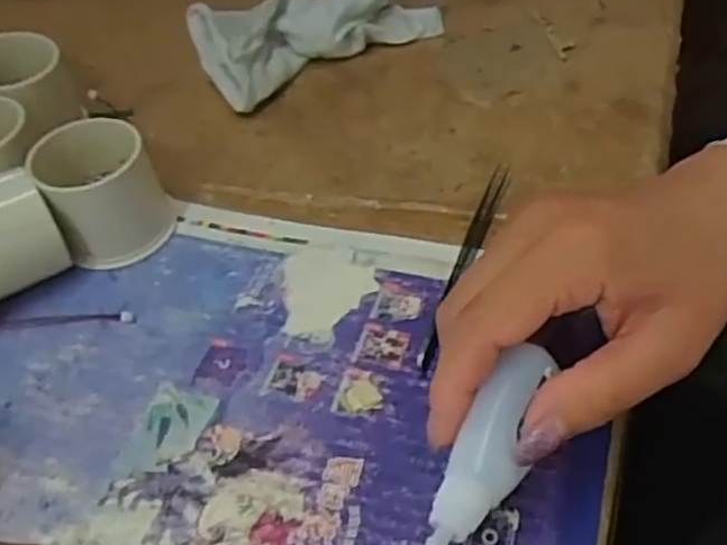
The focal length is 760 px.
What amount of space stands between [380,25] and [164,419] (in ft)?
0.949

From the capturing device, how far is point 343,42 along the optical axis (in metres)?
0.474

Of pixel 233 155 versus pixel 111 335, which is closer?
pixel 111 335

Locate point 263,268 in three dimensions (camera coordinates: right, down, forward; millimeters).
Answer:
(-47, -2, 364)

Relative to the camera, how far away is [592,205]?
0.245 m

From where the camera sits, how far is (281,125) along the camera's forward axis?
43.8 cm

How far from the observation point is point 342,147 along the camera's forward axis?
1.362 ft

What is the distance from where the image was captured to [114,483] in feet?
0.973

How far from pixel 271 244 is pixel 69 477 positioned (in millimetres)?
135

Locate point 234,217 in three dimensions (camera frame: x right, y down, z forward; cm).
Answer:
(-6.5, -2.8, 38.8)

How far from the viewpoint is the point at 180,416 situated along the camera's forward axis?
1.027 feet

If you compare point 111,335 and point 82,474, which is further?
point 111,335

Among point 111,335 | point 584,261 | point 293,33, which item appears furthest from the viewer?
point 293,33

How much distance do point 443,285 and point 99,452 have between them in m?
0.155

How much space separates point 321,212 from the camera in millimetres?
386

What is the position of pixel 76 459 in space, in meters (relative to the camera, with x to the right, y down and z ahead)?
(-0.110, 0.072, 0.306)

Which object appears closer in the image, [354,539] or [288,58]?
[354,539]

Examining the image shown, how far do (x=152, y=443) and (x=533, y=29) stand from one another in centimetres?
33.9

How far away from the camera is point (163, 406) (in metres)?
0.318

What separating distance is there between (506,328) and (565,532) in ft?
0.265

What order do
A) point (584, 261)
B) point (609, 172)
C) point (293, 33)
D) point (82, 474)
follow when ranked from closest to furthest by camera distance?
1. point (584, 261)
2. point (82, 474)
3. point (609, 172)
4. point (293, 33)

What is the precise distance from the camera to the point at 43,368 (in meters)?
0.336
